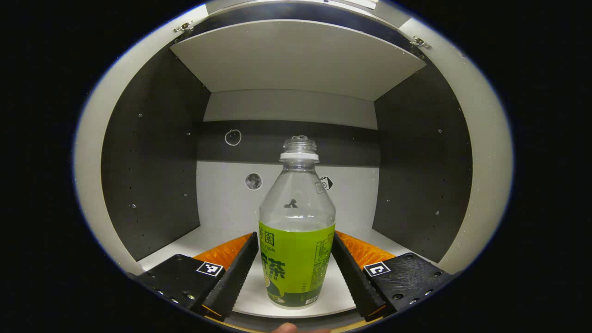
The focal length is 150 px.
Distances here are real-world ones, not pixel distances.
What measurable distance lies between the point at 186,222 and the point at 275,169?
0.26 meters

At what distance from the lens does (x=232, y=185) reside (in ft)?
1.03

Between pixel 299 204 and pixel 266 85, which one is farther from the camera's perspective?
pixel 266 85

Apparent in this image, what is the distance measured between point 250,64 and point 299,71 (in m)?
0.11

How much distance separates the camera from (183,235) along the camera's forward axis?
0.23 metres

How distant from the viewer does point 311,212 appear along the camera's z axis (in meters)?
0.09

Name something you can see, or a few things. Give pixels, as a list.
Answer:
- clear bottle (297,240)

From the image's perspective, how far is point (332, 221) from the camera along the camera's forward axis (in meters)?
0.10

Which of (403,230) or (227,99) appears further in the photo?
(227,99)

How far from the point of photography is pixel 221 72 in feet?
0.77

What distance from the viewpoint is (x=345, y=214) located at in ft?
1.12

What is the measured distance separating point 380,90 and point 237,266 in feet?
1.48

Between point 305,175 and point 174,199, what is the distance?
0.28m

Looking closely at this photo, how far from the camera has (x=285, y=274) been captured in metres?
0.08

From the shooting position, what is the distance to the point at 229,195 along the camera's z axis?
1.028 ft

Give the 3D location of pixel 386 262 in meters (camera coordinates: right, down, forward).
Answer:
(0.061, 0.071, 0.065)

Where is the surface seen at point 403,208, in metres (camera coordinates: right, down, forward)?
(0.226, 0.095, 0.240)

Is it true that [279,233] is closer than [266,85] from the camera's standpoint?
Yes
